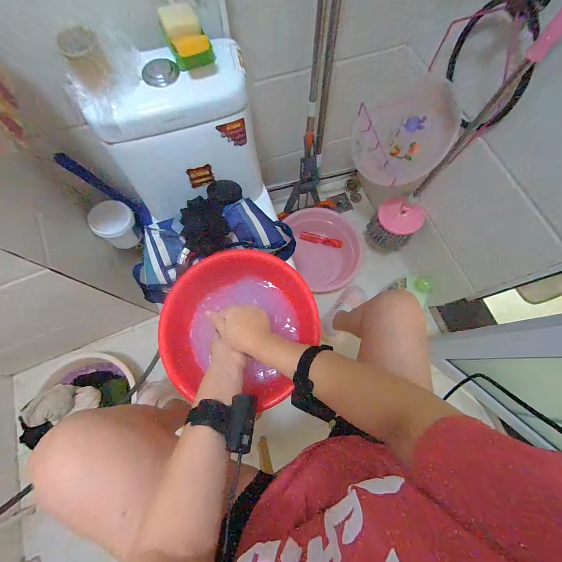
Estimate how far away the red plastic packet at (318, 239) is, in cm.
113.3
